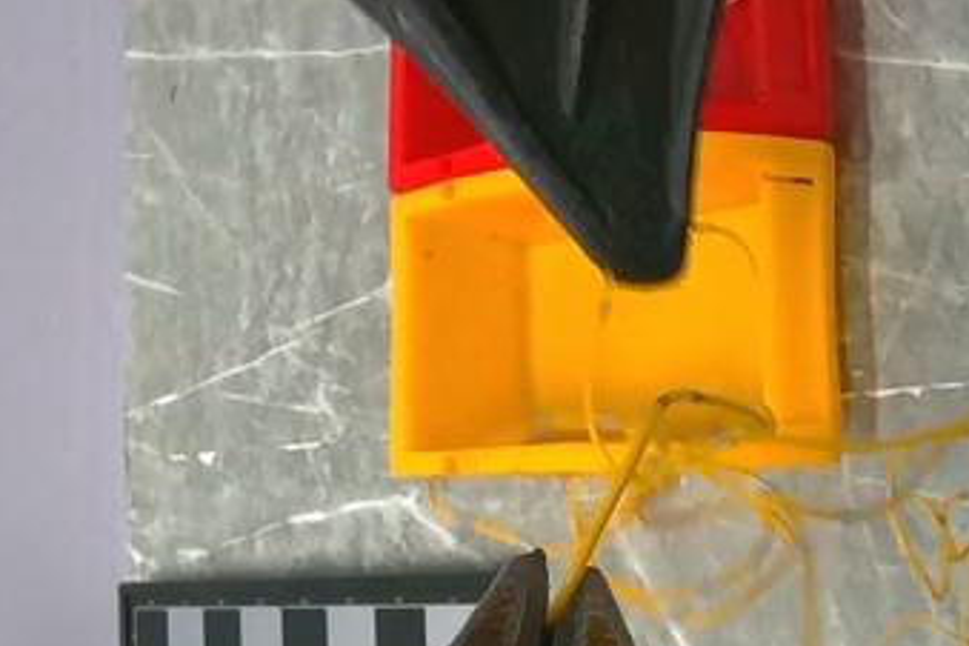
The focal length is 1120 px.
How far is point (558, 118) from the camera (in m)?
0.192
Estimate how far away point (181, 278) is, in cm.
69.7
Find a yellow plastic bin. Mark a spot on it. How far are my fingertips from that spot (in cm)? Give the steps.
Where the fingertips would meet: pixel (563, 592), depth ≈ 14.9 cm
Yellow plastic bin: pixel (507, 344), depth ≈ 51.7 cm
Forward = object depth − fingertip depth = 51.7 − 14.9 = 36.8 cm
Right of the fingertips ≈ -4.0 cm
Down from the fingertips ≈ -7.0 cm
Total distance = √(forward² + right² + down²) = √(36.8² + (-4.0)² + (-7.0)²) = 37.7 cm
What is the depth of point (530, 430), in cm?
52.4
